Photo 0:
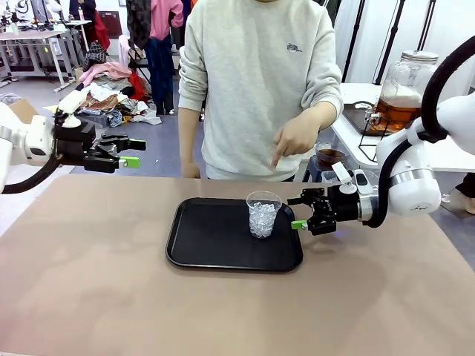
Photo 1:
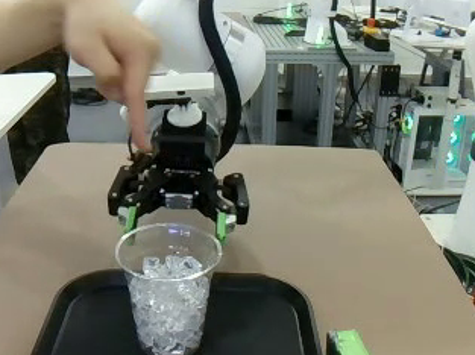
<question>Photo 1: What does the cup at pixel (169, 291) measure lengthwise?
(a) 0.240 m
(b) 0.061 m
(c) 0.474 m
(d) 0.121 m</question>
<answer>d</answer>
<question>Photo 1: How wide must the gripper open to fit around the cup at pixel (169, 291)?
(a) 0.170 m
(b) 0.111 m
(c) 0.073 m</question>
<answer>c</answer>
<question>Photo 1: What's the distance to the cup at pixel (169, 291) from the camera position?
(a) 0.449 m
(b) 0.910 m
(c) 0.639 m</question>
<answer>a</answer>
